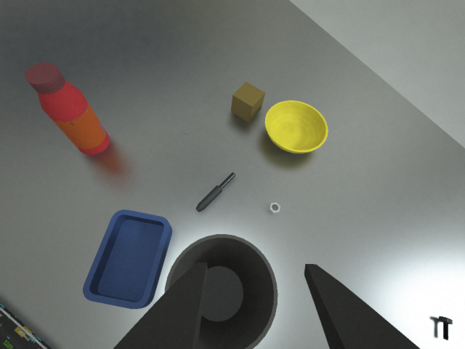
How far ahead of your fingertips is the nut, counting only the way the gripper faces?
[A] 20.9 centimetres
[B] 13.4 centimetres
A
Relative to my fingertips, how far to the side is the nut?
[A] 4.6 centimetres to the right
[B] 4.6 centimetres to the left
A
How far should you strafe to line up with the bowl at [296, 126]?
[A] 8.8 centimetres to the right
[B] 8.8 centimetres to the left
A
